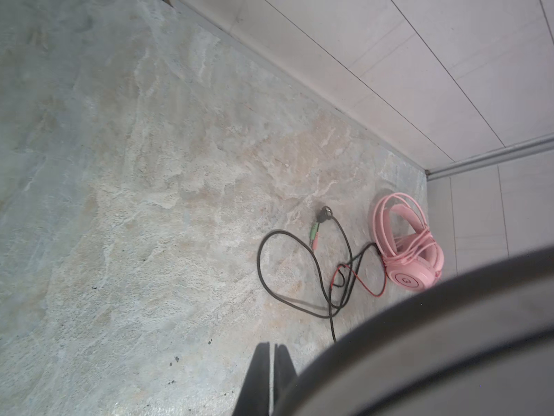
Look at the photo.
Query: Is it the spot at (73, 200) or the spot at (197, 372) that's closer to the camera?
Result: The spot at (73, 200) is the nearer one.
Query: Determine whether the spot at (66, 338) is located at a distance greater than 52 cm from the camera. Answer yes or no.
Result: no
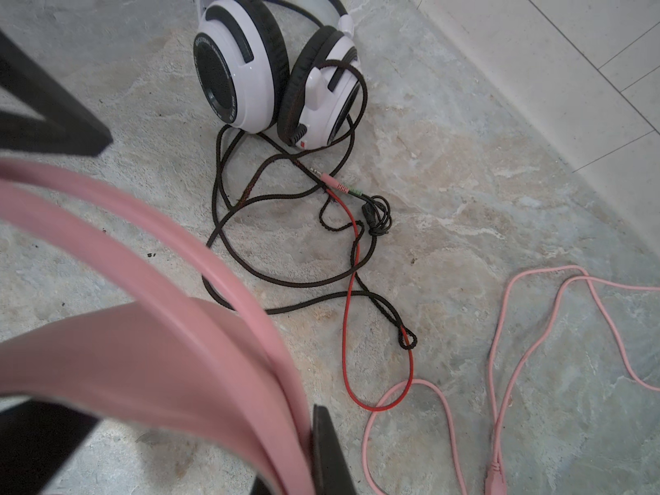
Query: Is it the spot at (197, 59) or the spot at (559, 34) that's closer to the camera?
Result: The spot at (197, 59) is the nearer one.
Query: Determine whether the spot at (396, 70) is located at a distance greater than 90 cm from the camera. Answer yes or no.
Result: no
